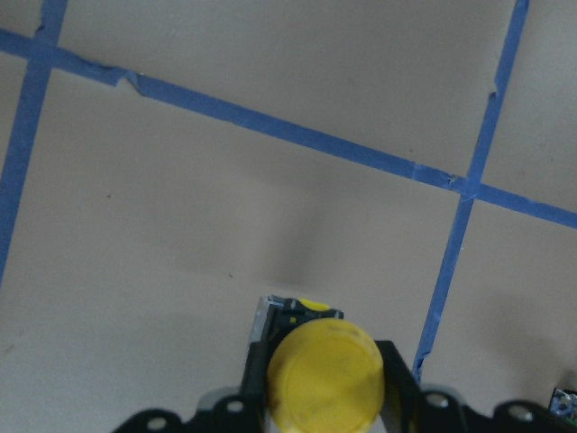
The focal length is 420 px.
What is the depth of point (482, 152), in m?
0.256
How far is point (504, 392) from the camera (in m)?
0.277
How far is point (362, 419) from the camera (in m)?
0.129
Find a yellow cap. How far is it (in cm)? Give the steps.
Location: (325, 369)
Edge pixels: (268, 375), (382, 375)
Size in the image = 382 − 268 = 114 px
Actual size ≈ 3.6 cm
Depth = focal length × actual size / size in the image = 420 × 3.6 / 114 = 13.3 cm
